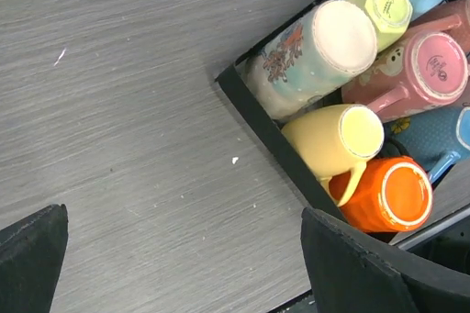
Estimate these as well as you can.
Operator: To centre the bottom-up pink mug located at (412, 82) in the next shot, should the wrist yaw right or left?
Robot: Right
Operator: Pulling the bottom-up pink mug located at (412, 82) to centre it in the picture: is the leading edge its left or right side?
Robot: Left
